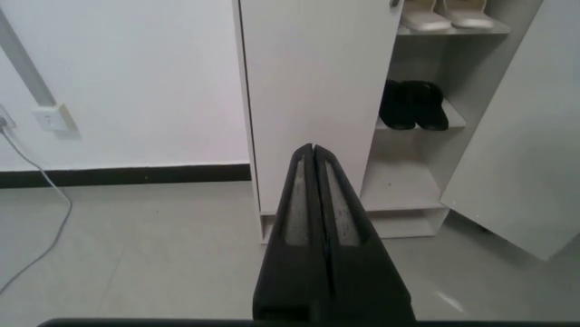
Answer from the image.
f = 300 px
The distance between the lens and the point at 219,124 is 32 in.
The distance between the lens and the point at 82,188 is 37 in.
The distance between the lens and the point at 159,204 is 35 in.
The distance between the lens and the point at 195,68 is 28 in.
The distance between the lens and the point at 20,249 is 31 in.
The distance between the lens and the point at 536,105 is 20 in.
A string stretched from the point at 195,68 to the point at 159,204 would measure 17 in.
